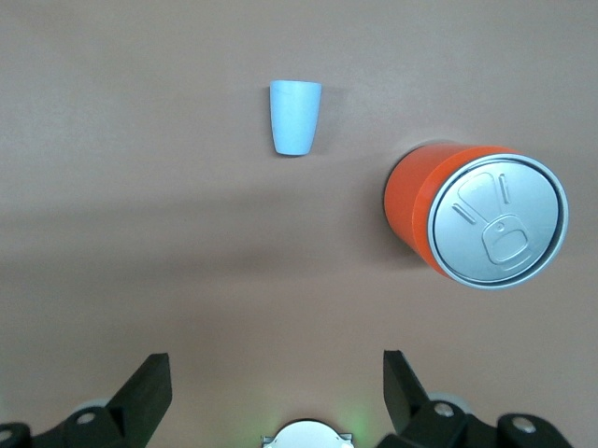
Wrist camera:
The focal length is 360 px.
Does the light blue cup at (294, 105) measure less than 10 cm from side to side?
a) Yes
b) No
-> a)
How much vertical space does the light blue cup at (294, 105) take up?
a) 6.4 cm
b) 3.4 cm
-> a)
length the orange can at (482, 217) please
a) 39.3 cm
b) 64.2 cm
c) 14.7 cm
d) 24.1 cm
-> d)
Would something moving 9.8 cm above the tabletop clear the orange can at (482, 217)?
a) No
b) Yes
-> a)
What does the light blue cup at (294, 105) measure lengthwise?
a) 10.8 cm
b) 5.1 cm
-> a)
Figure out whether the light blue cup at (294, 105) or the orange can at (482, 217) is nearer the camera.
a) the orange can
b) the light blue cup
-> a)
